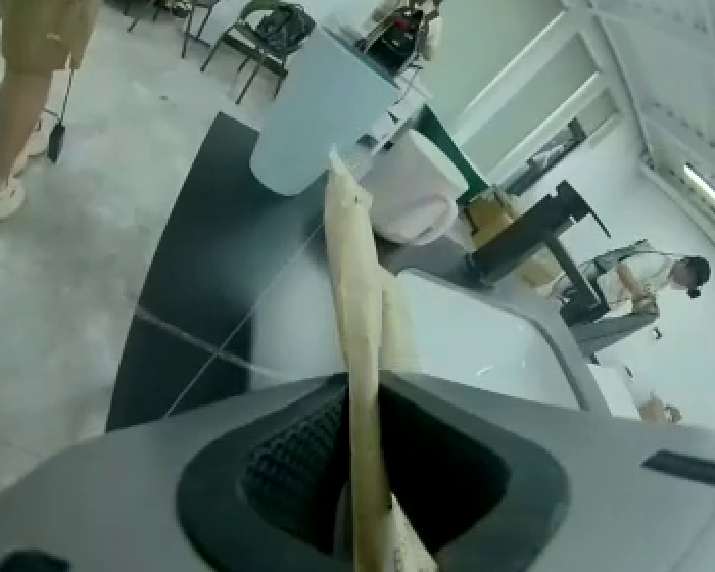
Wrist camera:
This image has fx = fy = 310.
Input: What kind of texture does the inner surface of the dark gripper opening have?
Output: It has a bumpy, grid-like texture.
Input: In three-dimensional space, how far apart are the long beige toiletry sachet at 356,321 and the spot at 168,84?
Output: 198.1 cm
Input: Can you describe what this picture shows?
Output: A gripper holds a long, thin beige item above a dark table with a light blue cup-like container, a pale pink mug and a white tray, with people and chairs in the room behind.
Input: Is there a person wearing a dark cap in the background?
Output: Yes, on the right side.
